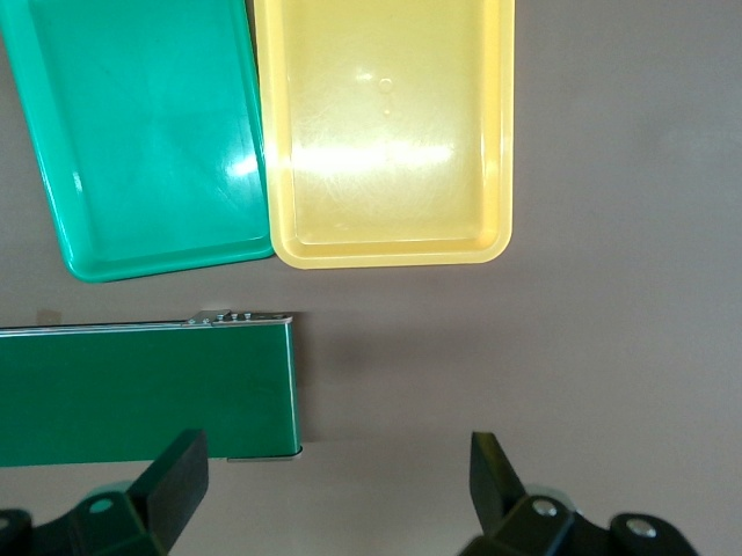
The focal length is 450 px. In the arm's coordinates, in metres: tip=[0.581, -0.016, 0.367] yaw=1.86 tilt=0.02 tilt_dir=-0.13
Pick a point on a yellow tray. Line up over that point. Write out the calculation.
Yellow tray: pixel (387, 93)
Going straight down, the gripper lands at: (364, 288)
Error right in the image ≈ 0.030 m
Error up in the image ≈ 0.219 m
Image right, in the arm's axes = (cos(yaw), sin(yaw)) = (cos(1.86), sin(1.86)) = (-0.285, 0.958)
Image up, in the arm's axes = (-sin(yaw), cos(yaw)) = (-0.958, -0.285)
Move = error right · image right + error up · image up = 0.030 · (-0.285, 0.958) + 0.219 · (-0.958, -0.285) = (-0.218, -0.034) m
Goal = tip + move = (0.581, -0.016) + (-0.218, -0.034) = (0.363, -0.050) m
Length of the move = √((-0.218)² + (-0.034)²) = 0.221 m
Lined up to begin with (within 0.02 m)? 0.221 ≥ 0.02, so no
